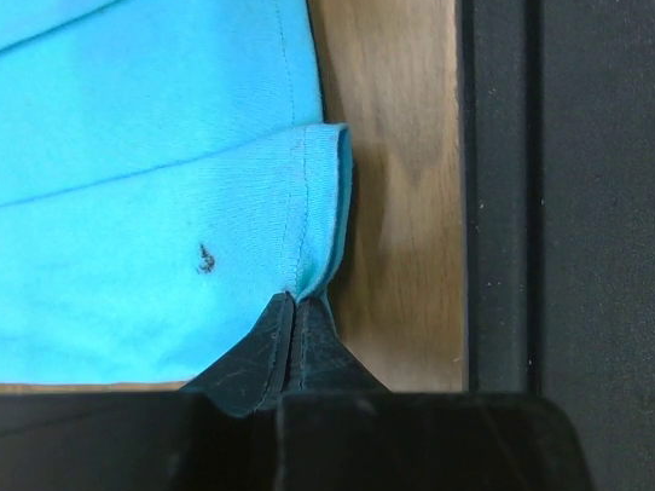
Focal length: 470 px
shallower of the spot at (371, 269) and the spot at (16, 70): The spot at (371, 269)
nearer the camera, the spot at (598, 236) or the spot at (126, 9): The spot at (598, 236)
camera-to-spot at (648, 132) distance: 13.4 centimeters
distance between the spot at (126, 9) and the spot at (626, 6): 18.1 centimeters
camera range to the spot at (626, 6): 13.3 centimeters
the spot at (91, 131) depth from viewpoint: 20.9 centimeters
